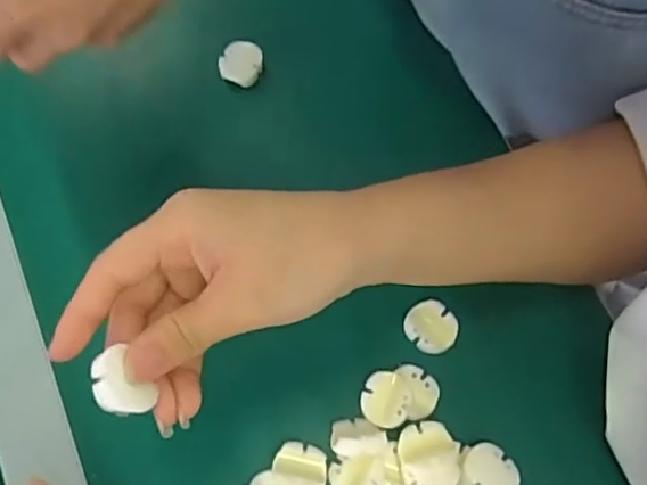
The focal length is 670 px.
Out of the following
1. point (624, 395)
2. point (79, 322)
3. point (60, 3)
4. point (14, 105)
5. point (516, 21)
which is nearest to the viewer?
point (79, 322)

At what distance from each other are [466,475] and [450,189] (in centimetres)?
14.0

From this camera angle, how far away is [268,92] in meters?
0.43

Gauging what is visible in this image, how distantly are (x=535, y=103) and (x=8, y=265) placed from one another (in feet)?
1.10

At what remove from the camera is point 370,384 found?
0.34 m

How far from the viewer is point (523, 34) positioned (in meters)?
0.37

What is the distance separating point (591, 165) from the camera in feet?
1.06

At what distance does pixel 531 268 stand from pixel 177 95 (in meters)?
0.24

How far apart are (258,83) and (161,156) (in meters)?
0.08

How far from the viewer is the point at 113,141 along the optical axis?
42.0cm

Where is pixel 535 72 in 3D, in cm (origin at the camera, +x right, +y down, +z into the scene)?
(11.5, -9.2, 38.1)

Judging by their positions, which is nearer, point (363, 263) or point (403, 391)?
point (363, 263)

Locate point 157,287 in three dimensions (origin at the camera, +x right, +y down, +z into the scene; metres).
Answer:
(-0.069, 0.019, 0.271)

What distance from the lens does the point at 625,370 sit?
31.7 cm

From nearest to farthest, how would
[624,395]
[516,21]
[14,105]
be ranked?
[624,395]
[516,21]
[14,105]

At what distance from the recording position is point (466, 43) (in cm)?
39.3

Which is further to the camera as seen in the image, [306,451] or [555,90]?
[555,90]

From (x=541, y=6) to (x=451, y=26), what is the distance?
2.31 inches

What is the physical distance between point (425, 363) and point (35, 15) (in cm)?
25.0

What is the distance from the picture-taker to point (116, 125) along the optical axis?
42.1 cm

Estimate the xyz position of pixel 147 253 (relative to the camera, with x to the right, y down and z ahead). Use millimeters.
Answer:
(-67, 4, 250)

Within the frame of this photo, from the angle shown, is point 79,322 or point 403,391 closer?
point 79,322

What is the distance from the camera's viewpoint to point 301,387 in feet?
1.19
